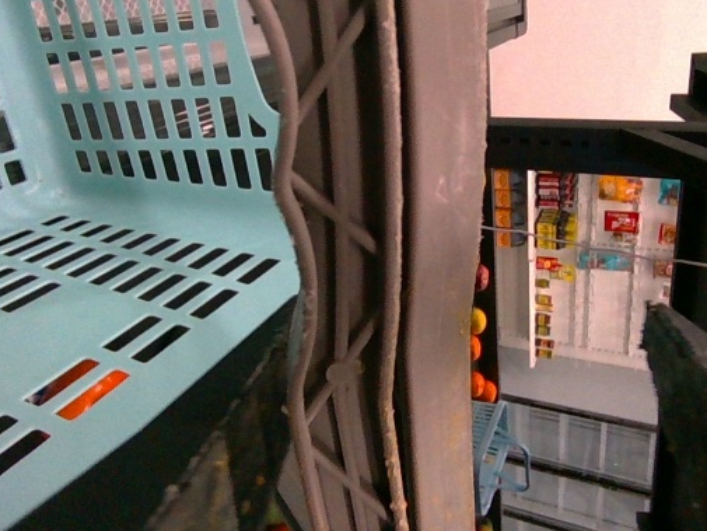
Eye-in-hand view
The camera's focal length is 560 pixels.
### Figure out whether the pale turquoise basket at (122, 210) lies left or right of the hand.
left

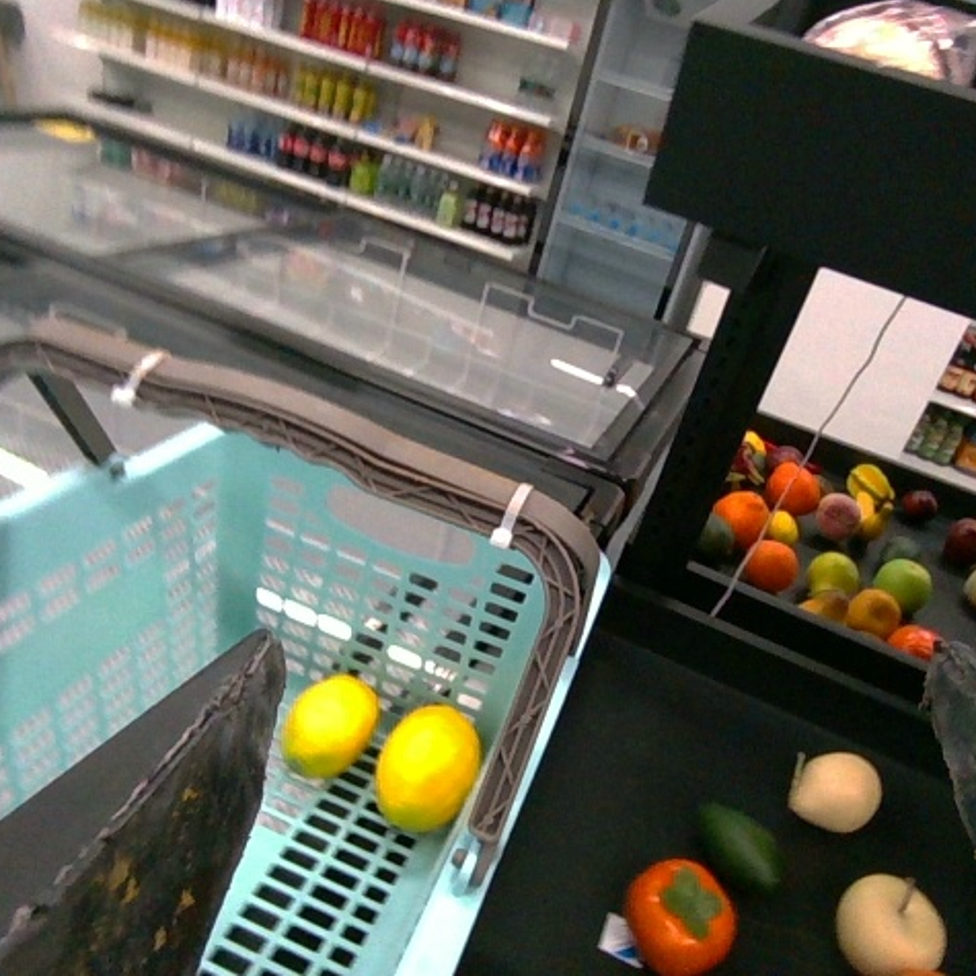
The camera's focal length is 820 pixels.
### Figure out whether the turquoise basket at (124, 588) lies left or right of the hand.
left

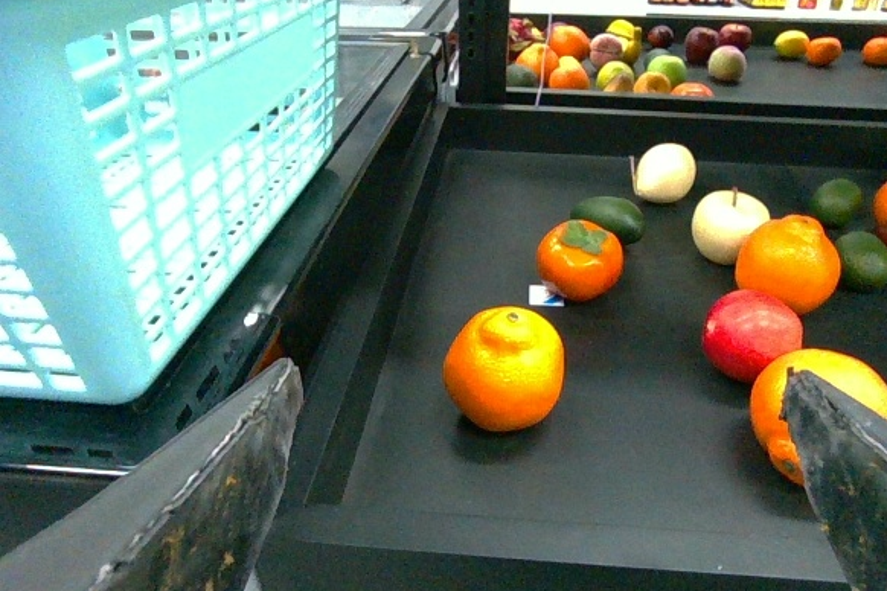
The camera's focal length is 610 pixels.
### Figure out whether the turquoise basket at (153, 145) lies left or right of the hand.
left

